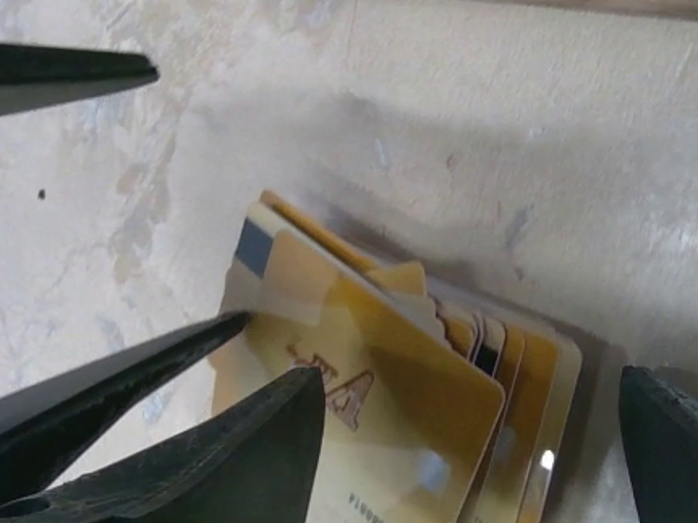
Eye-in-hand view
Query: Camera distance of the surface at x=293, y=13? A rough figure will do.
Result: It's about 24 centimeters away.
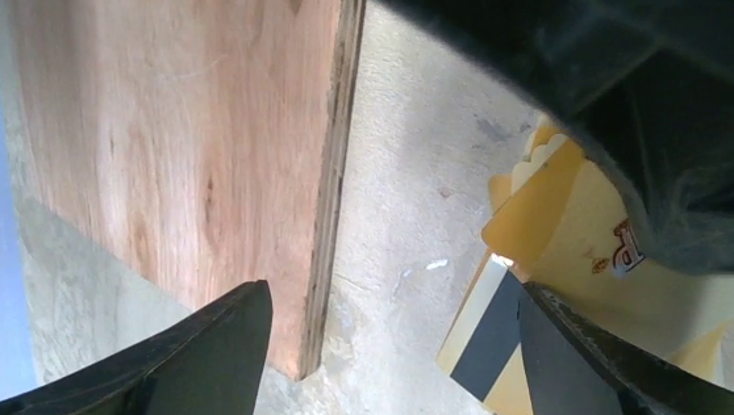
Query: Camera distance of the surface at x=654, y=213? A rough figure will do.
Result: It's about 8 centimeters away.
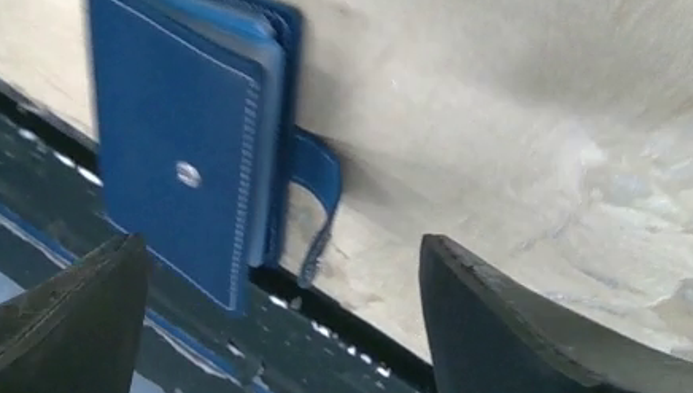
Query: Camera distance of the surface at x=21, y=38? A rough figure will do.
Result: It's about 25 centimeters away.
